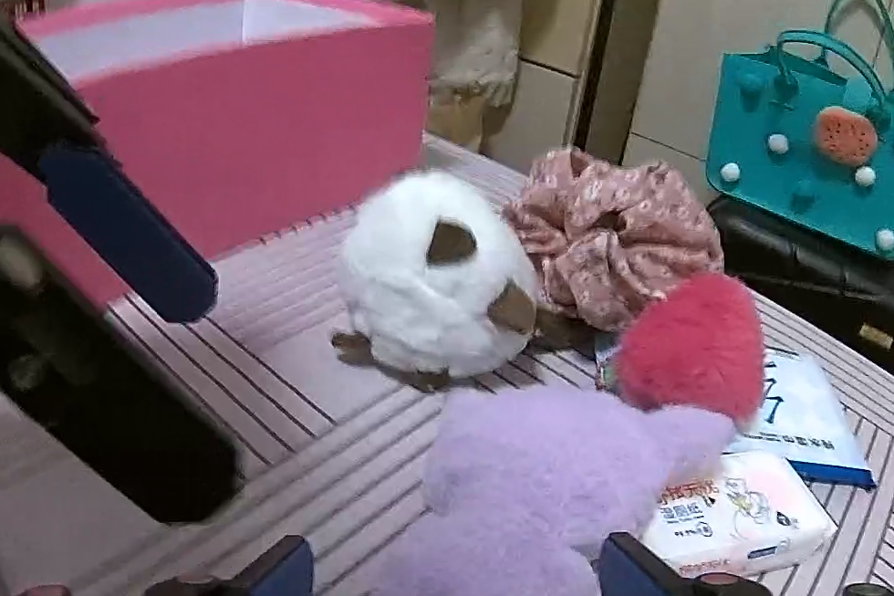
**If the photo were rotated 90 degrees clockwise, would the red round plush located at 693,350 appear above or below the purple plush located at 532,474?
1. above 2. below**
2

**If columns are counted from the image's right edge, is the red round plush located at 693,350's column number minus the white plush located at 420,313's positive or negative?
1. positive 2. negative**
2

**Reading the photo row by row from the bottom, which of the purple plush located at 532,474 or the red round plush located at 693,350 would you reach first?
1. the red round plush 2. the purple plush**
2

